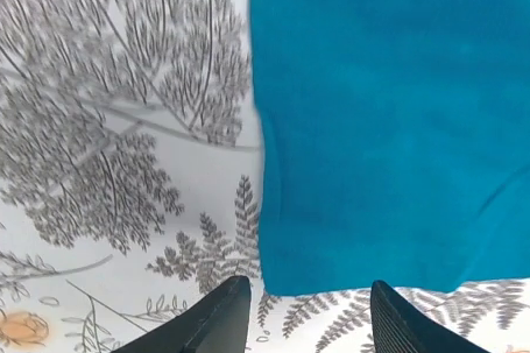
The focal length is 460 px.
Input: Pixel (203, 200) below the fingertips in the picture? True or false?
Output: False.
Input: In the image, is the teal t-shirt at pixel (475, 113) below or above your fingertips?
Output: In the image, the teal t-shirt at pixel (475, 113) is above the fingertips.
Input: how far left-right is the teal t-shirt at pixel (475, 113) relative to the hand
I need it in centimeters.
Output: Probably 5 cm right.
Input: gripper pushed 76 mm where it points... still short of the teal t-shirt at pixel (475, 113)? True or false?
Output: False
